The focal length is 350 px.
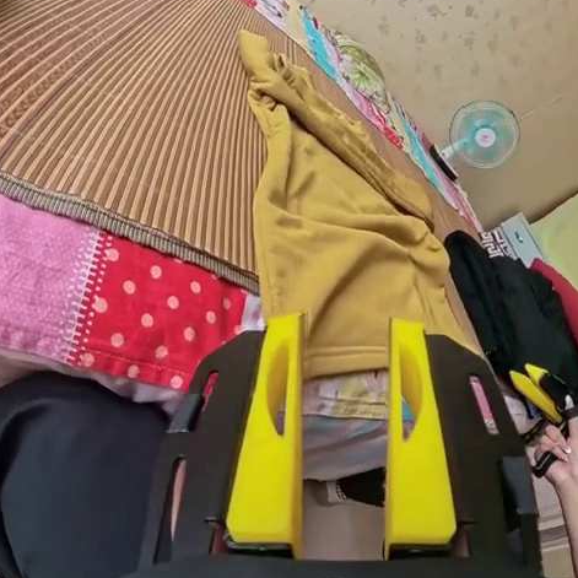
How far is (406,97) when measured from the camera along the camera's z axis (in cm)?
201.4

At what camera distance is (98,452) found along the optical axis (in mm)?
220

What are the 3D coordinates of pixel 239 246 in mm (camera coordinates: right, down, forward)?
(-52, -45, 369)

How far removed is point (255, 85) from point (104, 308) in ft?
1.604

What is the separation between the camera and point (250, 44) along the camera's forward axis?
0.598 metres

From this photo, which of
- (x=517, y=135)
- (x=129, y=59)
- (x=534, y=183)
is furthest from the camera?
(x=534, y=183)

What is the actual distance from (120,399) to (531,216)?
145.18 inches

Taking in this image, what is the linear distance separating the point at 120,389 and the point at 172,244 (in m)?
0.133

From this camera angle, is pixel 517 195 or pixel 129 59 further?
pixel 517 195

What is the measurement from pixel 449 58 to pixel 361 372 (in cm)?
224.3

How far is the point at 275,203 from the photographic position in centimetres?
42.6

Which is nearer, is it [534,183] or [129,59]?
[129,59]

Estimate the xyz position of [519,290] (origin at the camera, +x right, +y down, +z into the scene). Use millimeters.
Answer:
(627, -10, 816)

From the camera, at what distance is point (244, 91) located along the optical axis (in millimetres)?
547

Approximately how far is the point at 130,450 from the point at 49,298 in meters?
0.129

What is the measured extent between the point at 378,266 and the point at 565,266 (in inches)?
116.63

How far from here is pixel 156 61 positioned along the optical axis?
41.0cm

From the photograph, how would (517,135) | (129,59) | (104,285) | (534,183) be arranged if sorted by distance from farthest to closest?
1. (534,183)
2. (517,135)
3. (129,59)
4. (104,285)

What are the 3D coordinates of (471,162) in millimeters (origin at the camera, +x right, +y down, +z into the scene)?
(1138, -847, 1964)

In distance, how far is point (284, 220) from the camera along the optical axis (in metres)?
0.406

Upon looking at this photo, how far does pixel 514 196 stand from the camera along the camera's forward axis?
265.6cm

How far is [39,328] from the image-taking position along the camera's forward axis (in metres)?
0.221

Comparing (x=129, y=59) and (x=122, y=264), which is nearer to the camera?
(x=122, y=264)
